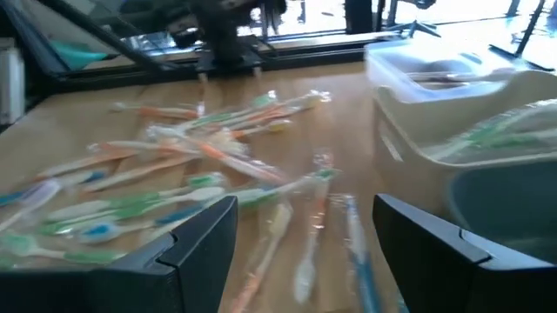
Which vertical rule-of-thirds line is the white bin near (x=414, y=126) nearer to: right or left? right
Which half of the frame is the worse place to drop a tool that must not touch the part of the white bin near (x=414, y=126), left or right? right
